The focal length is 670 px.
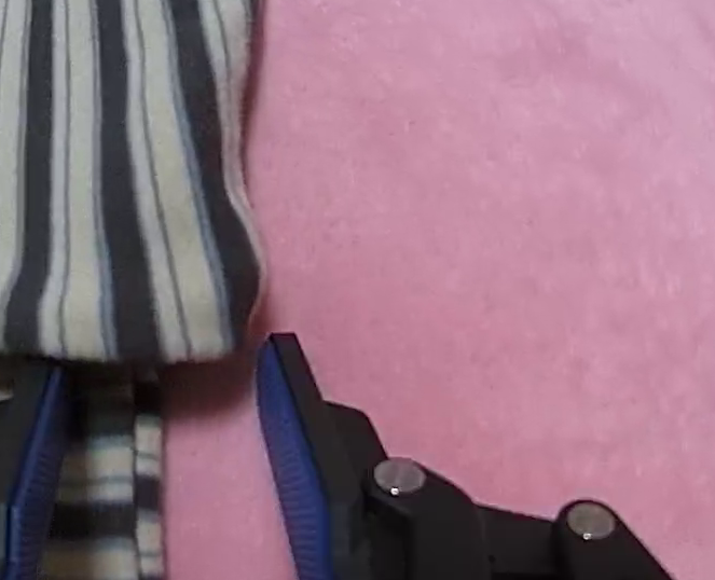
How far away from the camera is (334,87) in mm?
151

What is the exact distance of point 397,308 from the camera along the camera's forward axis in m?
0.130

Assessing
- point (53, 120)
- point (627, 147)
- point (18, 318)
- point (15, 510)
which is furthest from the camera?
point (627, 147)

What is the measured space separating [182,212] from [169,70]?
1.48 inches

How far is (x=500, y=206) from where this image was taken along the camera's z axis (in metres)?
0.141

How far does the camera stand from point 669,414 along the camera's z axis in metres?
0.125

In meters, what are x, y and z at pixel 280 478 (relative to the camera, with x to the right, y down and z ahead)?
(-0.011, 0.031, 0.105)

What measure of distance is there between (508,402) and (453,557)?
0.174ft

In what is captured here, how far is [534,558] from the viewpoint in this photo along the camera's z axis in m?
0.081

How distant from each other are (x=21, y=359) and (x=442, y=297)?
0.084 meters

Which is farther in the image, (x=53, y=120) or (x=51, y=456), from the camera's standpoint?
(x=53, y=120)

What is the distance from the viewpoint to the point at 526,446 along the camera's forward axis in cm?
12.1

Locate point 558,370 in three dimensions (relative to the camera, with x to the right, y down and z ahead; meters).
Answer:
(0.041, 0.017, 0.127)

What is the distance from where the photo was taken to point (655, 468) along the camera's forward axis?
0.121m

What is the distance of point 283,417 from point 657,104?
125 millimetres

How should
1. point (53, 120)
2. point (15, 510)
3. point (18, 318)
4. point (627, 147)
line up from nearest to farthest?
1. point (15, 510)
2. point (18, 318)
3. point (53, 120)
4. point (627, 147)

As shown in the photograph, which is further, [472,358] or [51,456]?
[472,358]

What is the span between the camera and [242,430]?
120 millimetres

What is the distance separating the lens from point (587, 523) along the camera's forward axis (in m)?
0.083

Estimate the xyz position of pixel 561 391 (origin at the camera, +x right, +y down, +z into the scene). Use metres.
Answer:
(0.041, 0.021, 0.126)

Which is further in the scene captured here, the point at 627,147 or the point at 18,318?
the point at 627,147

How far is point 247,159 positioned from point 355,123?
2.6 centimetres

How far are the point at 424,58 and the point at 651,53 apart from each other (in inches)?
2.71
